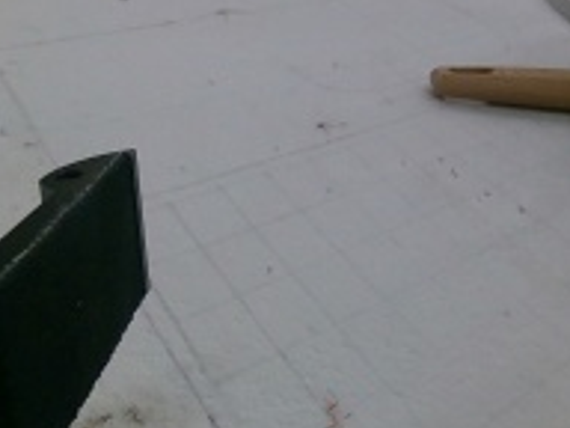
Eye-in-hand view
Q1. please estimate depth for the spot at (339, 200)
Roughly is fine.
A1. around 24cm

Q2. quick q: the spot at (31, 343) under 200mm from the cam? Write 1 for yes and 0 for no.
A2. 1

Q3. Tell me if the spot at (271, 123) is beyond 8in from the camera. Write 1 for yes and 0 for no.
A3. 1

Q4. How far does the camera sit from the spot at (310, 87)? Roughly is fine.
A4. around 30cm

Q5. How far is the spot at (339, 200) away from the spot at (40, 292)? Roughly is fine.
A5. around 17cm

